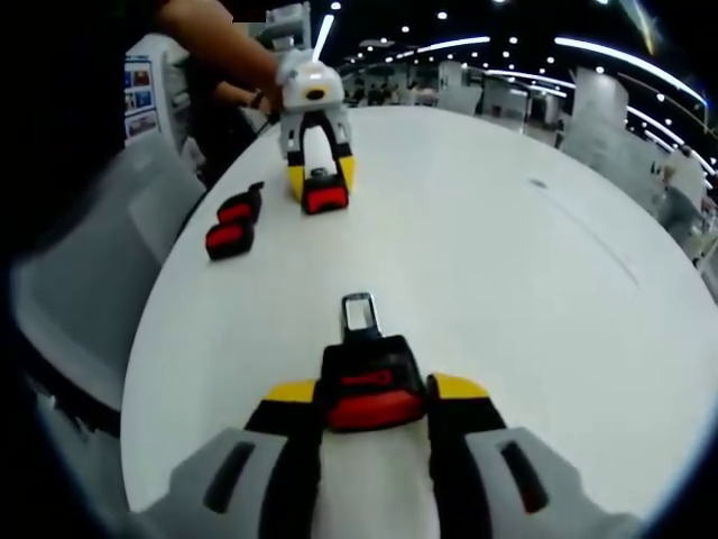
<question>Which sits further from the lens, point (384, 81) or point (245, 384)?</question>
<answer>point (384, 81)</answer>
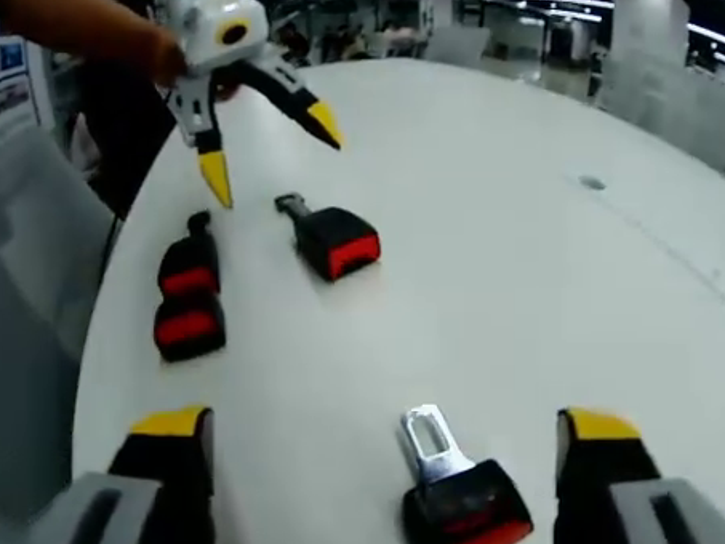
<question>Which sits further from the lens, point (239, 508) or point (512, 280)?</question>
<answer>point (512, 280)</answer>
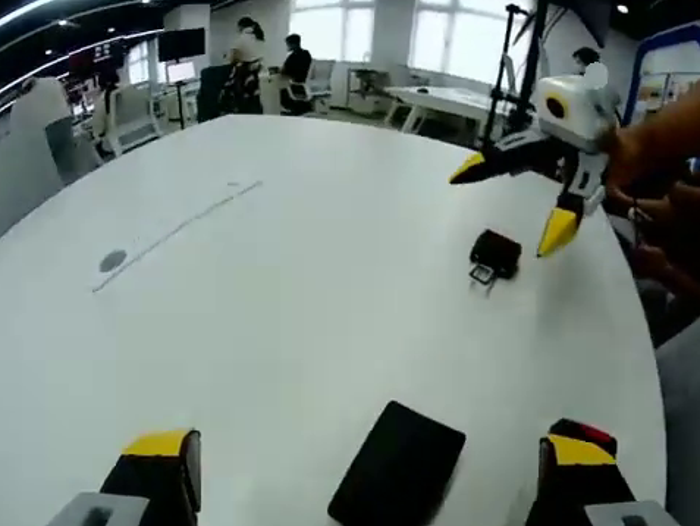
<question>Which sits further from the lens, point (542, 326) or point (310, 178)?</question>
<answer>point (310, 178)</answer>
